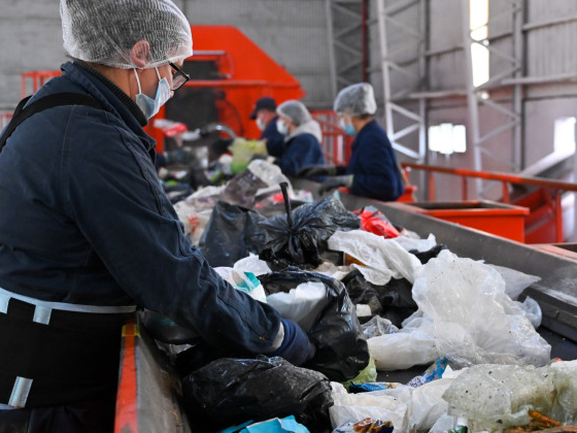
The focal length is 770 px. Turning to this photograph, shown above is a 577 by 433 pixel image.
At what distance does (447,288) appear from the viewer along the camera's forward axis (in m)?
2.49

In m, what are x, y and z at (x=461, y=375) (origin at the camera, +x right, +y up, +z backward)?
(0.38, -0.35, -1.68)

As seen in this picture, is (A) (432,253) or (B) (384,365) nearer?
(B) (384,365)

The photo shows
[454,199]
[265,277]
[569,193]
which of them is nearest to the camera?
[265,277]

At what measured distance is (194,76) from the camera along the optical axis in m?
9.48

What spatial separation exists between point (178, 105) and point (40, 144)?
7.38 metres

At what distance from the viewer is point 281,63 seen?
55.3 feet

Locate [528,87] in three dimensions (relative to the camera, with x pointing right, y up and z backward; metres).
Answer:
(3.15, 1.70, -10.07)

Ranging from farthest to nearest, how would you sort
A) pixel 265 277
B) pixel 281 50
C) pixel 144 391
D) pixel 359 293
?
pixel 281 50 → pixel 359 293 → pixel 265 277 → pixel 144 391

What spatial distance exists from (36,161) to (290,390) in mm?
720

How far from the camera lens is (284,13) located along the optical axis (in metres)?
16.9

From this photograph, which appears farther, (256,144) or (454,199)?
(454,199)

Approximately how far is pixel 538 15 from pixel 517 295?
305 inches

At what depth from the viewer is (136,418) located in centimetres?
129

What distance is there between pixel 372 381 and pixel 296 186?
4.78 m

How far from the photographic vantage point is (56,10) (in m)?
16.0

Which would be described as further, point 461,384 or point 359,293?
point 359,293

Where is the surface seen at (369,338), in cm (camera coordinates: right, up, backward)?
(25, -38, -241)

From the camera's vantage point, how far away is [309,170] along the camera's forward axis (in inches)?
264

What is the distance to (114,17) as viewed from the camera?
5.80 feet

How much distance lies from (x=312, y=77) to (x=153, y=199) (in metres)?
16.0

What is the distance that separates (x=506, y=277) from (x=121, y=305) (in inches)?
62.5

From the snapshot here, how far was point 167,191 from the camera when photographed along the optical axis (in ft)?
20.1
